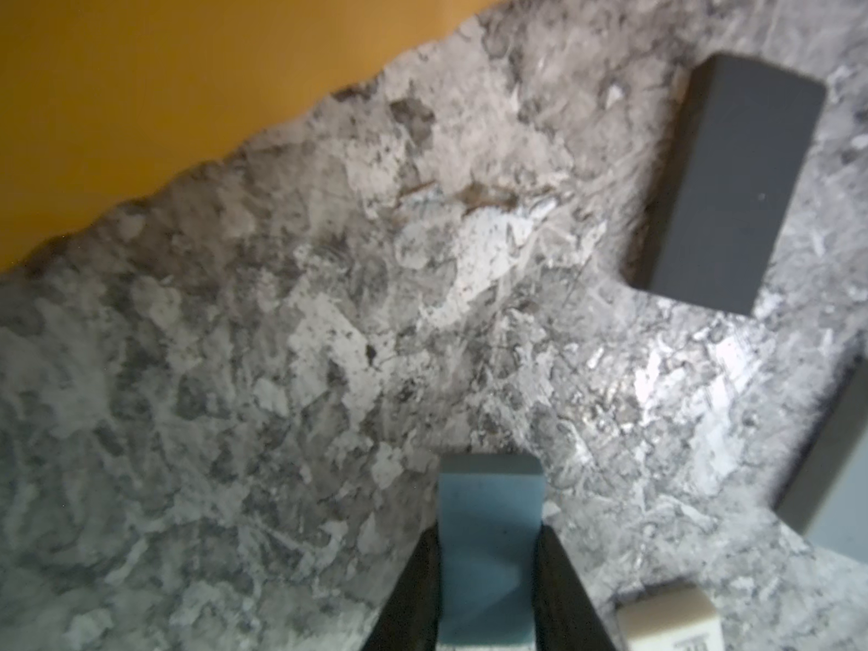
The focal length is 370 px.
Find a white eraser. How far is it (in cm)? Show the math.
Pixel: (672, 624)
Opposite edges: (622, 635), (720, 620)
Size in the image = √((720 − 622)² + (635 − 620)²) = 99 px
Real size ≈ 2.5 cm
Distance from the camera = focal length × real size / size in the image = 370 × 2.5 / 99 = 9.3 cm
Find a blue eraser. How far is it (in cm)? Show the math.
Pixel: (493, 487)
Opposite edges: (440, 550), (534, 550)
Size in the image = 534 − 440 = 94 px
Real size ≈ 2.1 cm
Distance from the camera = focal length × real size / size in the image = 370 × 2.1 / 94 = 8.3 cm
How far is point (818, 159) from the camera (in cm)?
8.1
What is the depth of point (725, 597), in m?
0.103
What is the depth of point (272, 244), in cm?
7.9
